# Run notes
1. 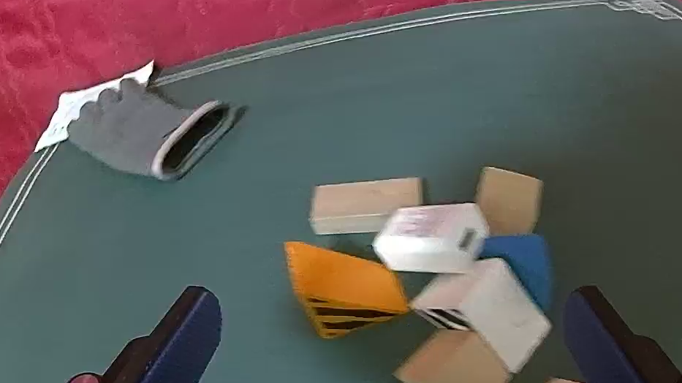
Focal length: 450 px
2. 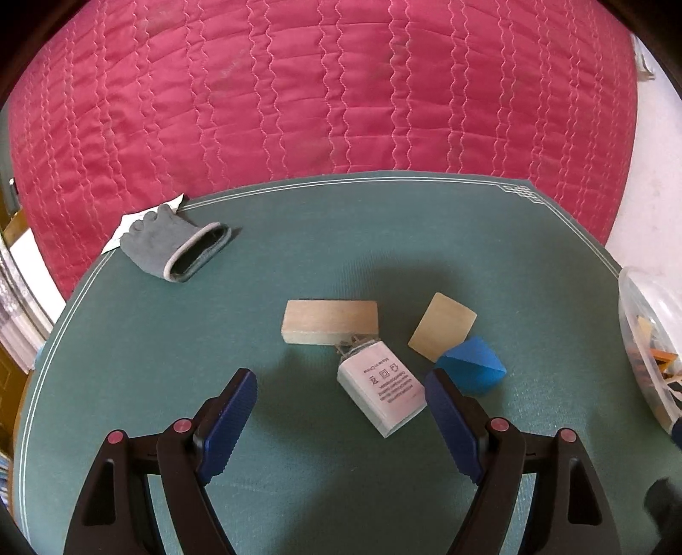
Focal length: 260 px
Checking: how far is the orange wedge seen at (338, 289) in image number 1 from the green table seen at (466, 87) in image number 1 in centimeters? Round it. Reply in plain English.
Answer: That's roughly 21cm.
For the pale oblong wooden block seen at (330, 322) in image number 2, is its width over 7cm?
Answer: No.
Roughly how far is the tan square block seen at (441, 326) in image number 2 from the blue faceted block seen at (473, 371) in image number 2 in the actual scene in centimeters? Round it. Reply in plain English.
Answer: Around 4cm, point to point.
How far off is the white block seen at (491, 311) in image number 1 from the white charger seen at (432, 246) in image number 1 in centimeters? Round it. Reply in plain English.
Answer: Estimated: 4cm.
